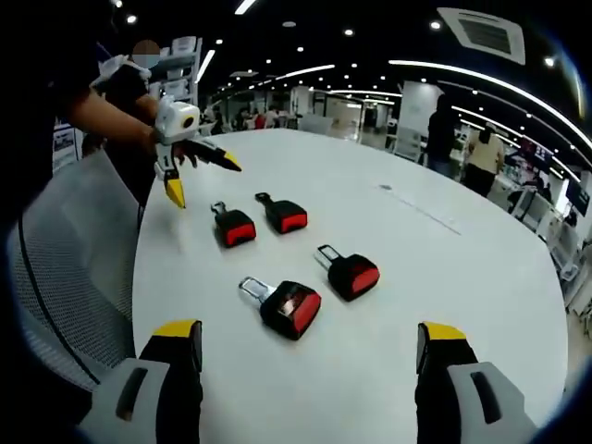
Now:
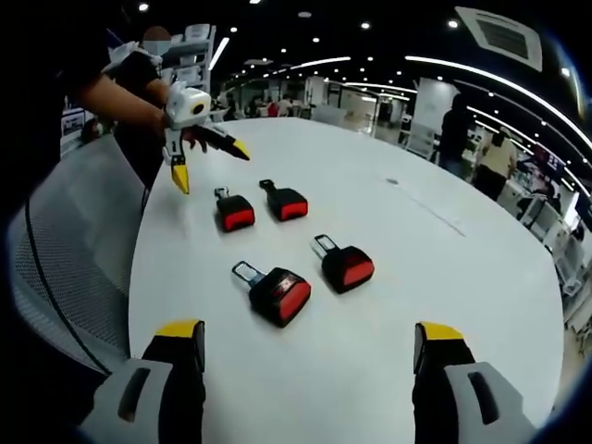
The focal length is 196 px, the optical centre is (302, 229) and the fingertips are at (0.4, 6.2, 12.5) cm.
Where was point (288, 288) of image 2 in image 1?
[299, 300]
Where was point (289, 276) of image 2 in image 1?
[298, 288]
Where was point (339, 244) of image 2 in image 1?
[342, 253]
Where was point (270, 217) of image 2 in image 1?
[270, 230]
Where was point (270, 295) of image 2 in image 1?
[282, 309]
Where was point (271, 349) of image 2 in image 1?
[284, 362]
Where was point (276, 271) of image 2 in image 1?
[284, 284]
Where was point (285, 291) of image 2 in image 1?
[297, 304]
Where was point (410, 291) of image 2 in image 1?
[413, 294]
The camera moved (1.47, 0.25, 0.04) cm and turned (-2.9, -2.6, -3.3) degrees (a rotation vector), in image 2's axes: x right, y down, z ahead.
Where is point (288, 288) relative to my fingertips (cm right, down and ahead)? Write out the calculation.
In image 1: (299, 300)
Lens distortion: small
Without the rotation = (299, 300) rotated by (2.9, 2.6, 3.3) degrees = (304, 289)
Shift in x = 304 − 288 = 16 px
Pixels from centre = 304 − 302 = 2 px
Depth = (focal length × move right − pixels from centre × move ahead) / shift = (196 × 1.47 − 2 × 0.04) / 16 = (288.12 − 0.08) / 16 = 288.04 / 16 = 18.0 cm
Right of the camera ≈ -1.3 cm
Down from the camera ≈ 5.6 cm
From the fingertips = (right, down, depth) − fingertips = (-1.3, 5.6, 18.0) − (0.4, 6.2, 12.5) = (-1.7, -0.6, 5.5) cm
Is that point where the fingertips would close? no
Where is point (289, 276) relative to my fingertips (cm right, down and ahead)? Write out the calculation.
In image 1: (298, 288)
Lens distortion: small
Without the rotation = (298, 288) rotated by (2.9, 2.6, 3.3) degrees = (304, 277)
Shift in x = 304 − 289 = 15 px
Pixels from centre = 304 − 302 = 2 px
Depth = (focal length × move right − pixels from centre × move ahead) / shift = (196 × 1.47 − 2 × 0.04) / 15 = (288.12 − 0.08) / 15 = 288.04 / 15 = 19.2 cm
Right of the camera = (x − centre x) × depth / focal length = (289 − 302) × 19.2 / 196 = -1.3 cm
Down from the camera = (y − centre y) × depth / focal length = (276 − 229) × 19.2 / 196 = 4.6 cm
From the fingertips = (right, down, depth) − fingertips = (-1.3, 4.6, 19.2) − (0.4, 6.2, 12.5) = (-1.7, -1.6, 6.7) cm
Is that point where the fingertips would close? no
